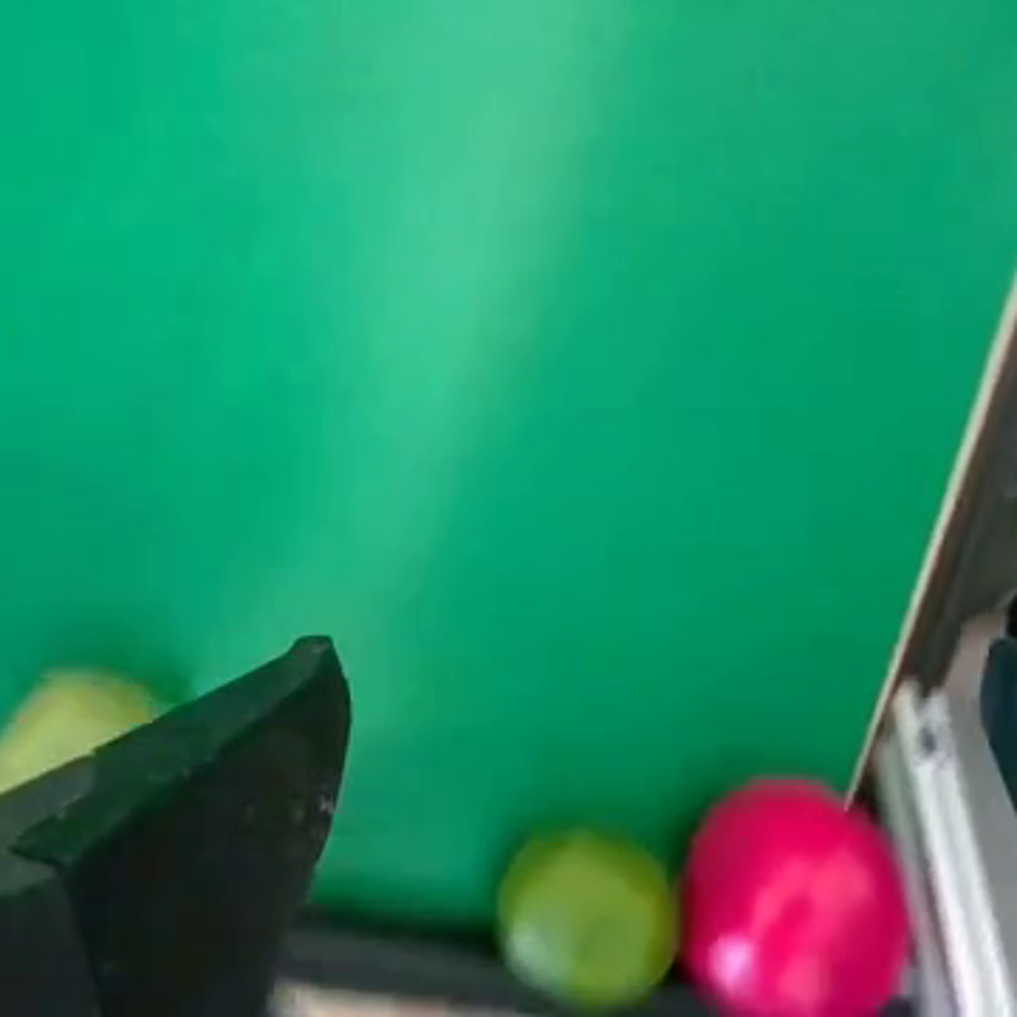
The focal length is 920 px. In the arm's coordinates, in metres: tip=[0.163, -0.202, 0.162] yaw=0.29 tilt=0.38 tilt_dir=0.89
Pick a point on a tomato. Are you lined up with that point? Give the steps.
Tomato: pixel (795, 902)
Spot straight below the gripper: (444, 508)
Gap right in the picture ≈ 0.087 m
Gap up in the picture ≈ -0.111 m
Picture right, in the arm's axes = (cos(yaw), sin(yaw)) = (cos(0.29), sin(0.29)) = (0.958, 0.286)
Picture up, in the arm's axes = (-sin(yaw), cos(yaw)) = (-0.286, 0.958)
Move = gap right · picture right + gap up · picture up = 0.087 · (0.958, 0.286) + (-0.111) · (-0.286, 0.958) = (0.115, -0.081) m
New position = tip + move = (0.163, -0.202) + (0.115, -0.081) = (0.278, -0.283) m
Distance to move = √(0.115² + (-0.081)²) = 0.141 m
Lined up (within 0.02 m)? 0.141 ≥ 0.02, so no
